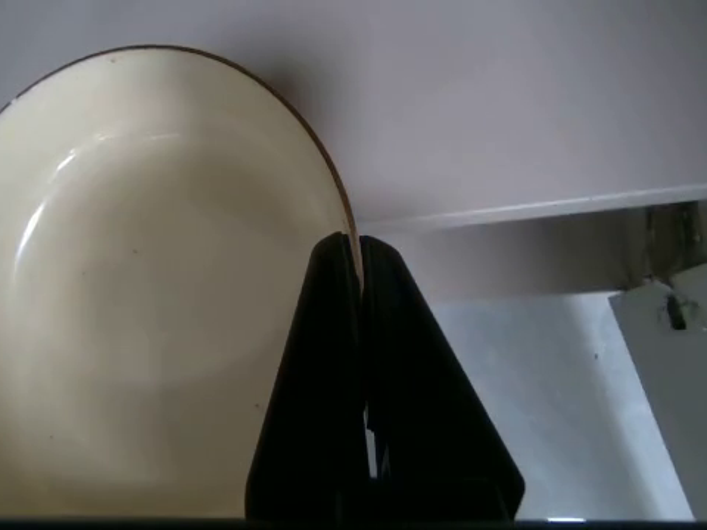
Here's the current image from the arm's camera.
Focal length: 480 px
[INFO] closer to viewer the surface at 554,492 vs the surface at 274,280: The surface at 274,280
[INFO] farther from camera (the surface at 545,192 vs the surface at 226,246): The surface at 545,192
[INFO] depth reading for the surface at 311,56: 23.5 cm
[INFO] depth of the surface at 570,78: 21.2 cm
